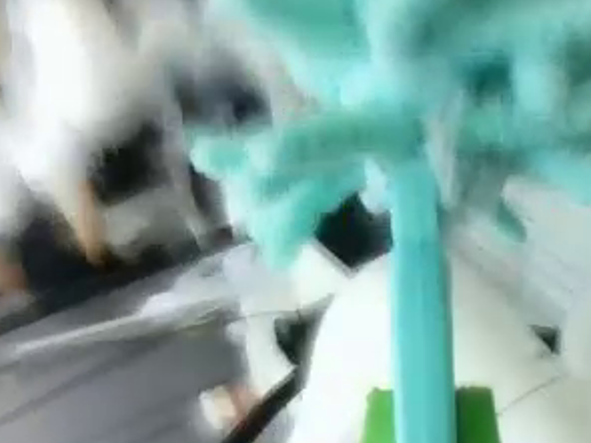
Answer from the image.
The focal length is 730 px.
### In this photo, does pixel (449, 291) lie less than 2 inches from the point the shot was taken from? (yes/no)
no

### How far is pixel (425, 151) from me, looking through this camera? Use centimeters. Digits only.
10.2

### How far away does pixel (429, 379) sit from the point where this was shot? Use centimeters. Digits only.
10.7

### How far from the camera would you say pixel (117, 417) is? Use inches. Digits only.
139.1

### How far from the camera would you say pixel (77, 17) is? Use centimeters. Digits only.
94.1

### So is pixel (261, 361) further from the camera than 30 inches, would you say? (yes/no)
yes

